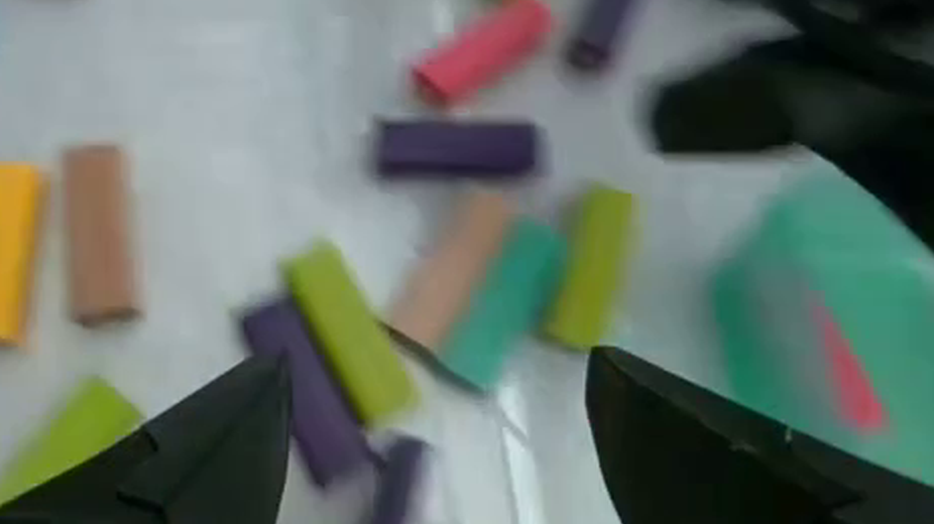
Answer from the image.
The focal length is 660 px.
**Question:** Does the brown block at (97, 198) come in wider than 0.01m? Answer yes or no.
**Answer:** yes

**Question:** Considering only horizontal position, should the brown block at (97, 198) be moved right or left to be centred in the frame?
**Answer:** right

